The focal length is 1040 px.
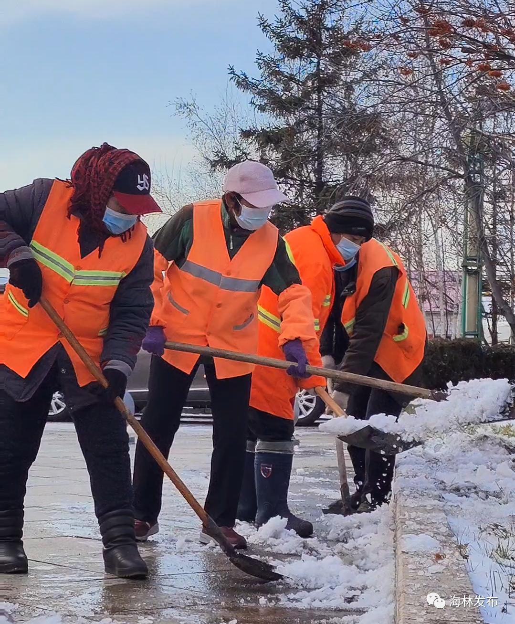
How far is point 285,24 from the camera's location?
81.0ft

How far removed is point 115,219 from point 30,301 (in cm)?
47

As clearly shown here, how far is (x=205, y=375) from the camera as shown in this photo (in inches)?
203

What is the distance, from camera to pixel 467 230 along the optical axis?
1359cm

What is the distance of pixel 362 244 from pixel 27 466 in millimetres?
2555

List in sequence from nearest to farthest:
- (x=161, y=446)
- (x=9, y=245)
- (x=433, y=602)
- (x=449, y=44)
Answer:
(x=433, y=602) → (x=9, y=245) → (x=161, y=446) → (x=449, y=44)

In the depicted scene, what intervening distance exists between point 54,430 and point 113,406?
7.53 meters

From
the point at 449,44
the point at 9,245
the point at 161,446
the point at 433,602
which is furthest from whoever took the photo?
the point at 449,44

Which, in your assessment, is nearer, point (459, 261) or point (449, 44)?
point (449, 44)

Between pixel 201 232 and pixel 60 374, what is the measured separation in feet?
3.65

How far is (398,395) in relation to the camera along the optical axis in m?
6.02

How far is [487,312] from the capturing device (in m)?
22.6

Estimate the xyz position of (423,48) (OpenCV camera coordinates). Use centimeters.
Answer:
(118, -188, 741)

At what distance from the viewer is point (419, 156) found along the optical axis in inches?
408

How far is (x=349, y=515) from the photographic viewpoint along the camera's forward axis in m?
5.66

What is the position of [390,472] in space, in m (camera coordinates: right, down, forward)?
(0.78, 0.94, 6.11)

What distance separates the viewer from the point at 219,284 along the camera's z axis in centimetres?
489

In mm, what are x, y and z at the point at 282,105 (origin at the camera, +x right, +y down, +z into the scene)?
(595, -4864, 24484)

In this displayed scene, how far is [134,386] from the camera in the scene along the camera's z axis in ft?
41.9

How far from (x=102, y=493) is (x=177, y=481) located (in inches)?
12.6

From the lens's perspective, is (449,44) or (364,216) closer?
(364,216)

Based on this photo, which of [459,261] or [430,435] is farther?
[459,261]

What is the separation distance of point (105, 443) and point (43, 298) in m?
0.65
